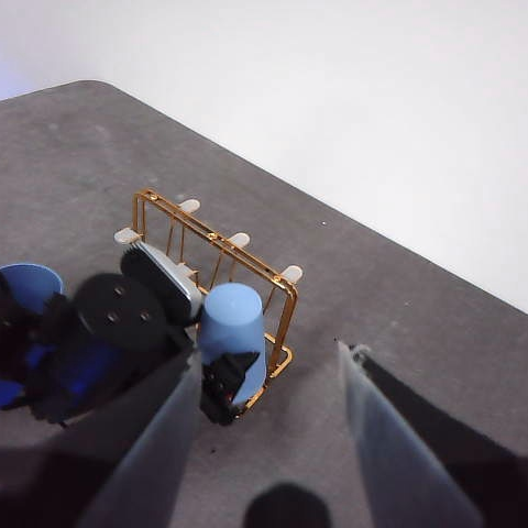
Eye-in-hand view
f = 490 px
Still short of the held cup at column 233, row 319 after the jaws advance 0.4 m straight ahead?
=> nope
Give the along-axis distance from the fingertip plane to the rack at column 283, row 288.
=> 0.348 m
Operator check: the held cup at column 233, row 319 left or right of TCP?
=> left
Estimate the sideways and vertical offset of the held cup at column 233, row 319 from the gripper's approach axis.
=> 0.033 m to the left; 0.093 m down
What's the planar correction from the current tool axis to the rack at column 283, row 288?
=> 0.004 m to the right; 0.136 m down
